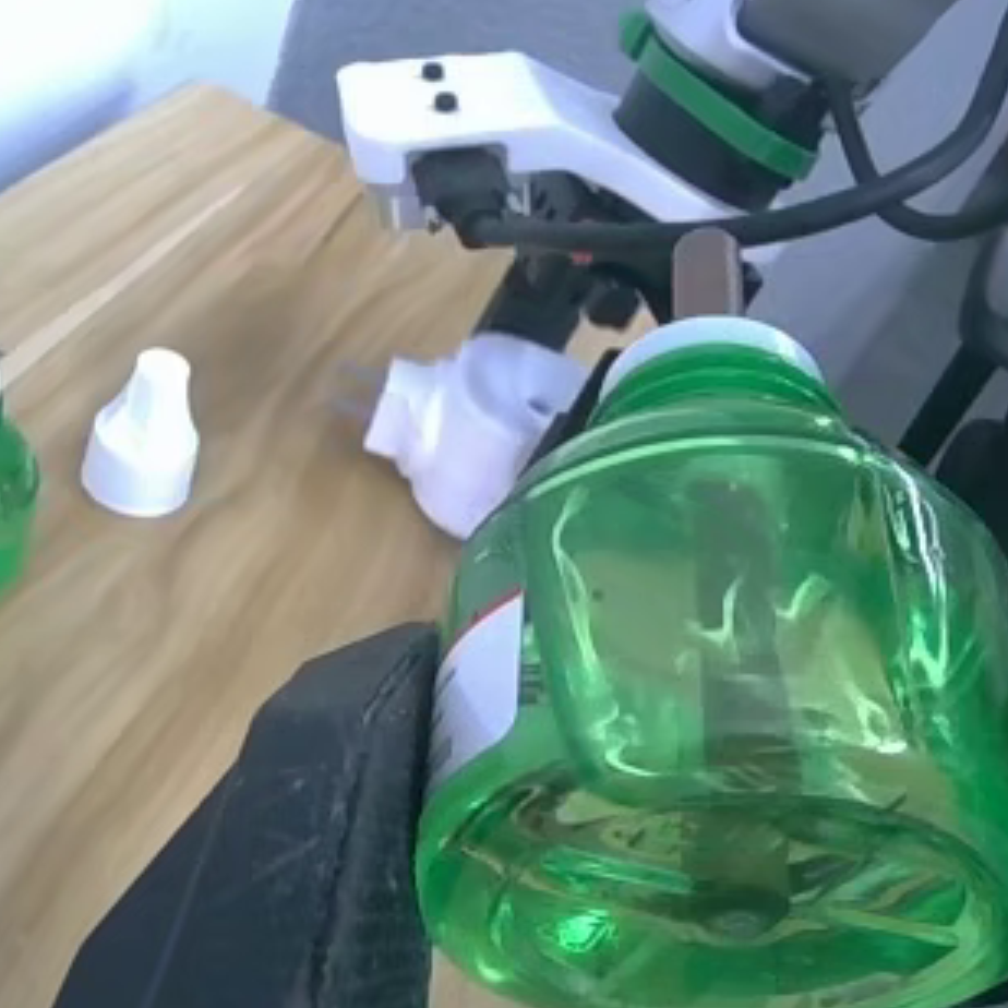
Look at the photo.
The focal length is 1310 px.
Give me a length estimate for the small white cap @ [142, 450]. (in m) Roughly is fine.
0.04
Would a ruler show the small white cap @ [142, 450] as wider than 0.05m?
No.
Looking at this photo, what's the depth of the small white cap @ [142, 450] in m? Roughly is fine.
0.33
